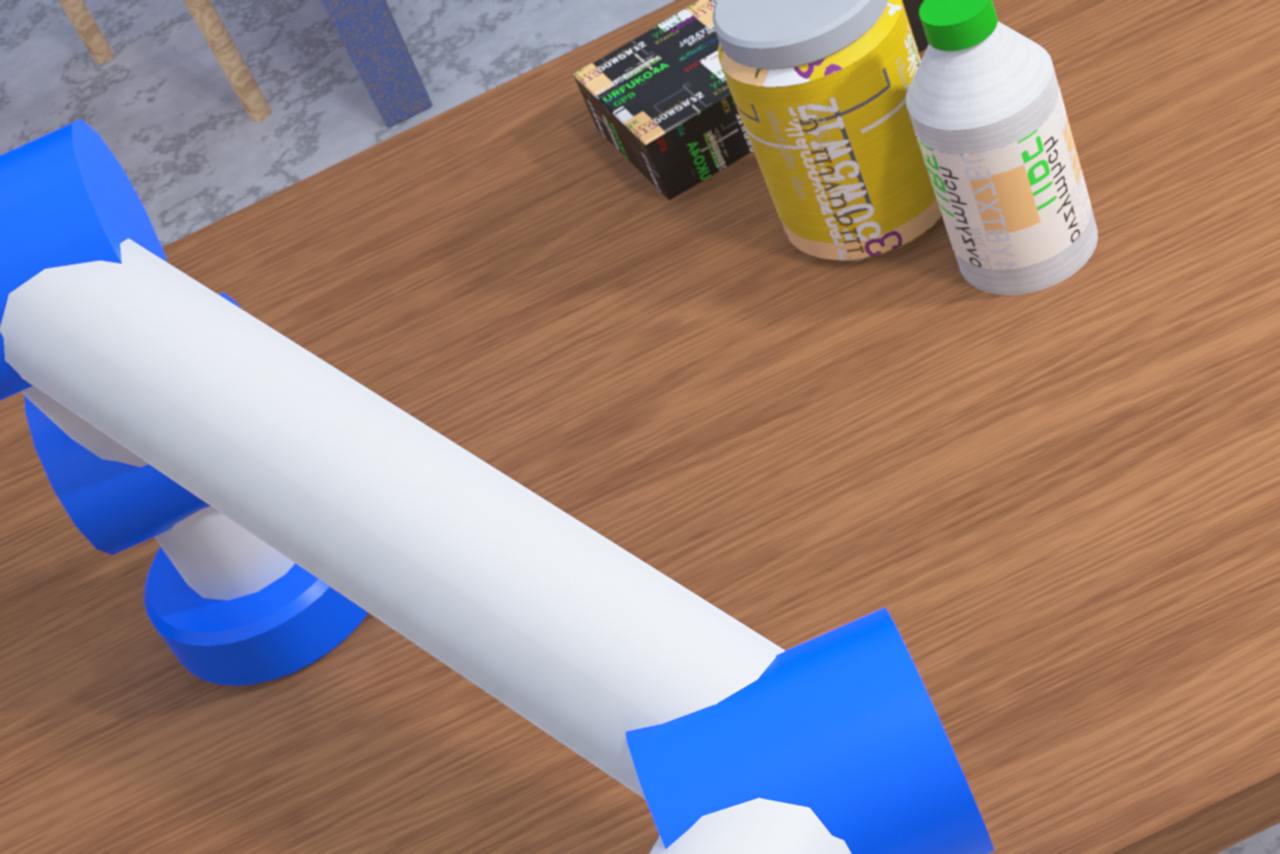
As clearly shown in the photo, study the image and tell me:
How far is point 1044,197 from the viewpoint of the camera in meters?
0.945

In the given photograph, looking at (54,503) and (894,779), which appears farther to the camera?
(54,503)

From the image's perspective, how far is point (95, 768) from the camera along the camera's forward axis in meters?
0.962

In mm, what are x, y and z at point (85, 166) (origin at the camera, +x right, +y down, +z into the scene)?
(-196, -92, 783)

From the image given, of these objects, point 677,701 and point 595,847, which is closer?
point 677,701

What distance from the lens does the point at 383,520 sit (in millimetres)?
712

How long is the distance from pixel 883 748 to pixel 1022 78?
37.3cm

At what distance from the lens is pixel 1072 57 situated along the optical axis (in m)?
1.091

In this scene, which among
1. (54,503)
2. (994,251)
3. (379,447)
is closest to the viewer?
(379,447)

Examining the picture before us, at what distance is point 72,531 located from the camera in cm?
109.3

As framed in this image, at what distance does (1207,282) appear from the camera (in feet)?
3.089

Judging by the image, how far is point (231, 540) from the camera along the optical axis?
3.069ft

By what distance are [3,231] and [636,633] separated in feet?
0.890

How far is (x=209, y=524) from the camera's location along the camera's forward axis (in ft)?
3.042

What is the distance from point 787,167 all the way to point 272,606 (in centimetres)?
30.0

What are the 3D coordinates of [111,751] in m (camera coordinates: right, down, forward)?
(-0.230, 0.141, 0.966)

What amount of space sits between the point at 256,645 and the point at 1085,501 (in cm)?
35.1
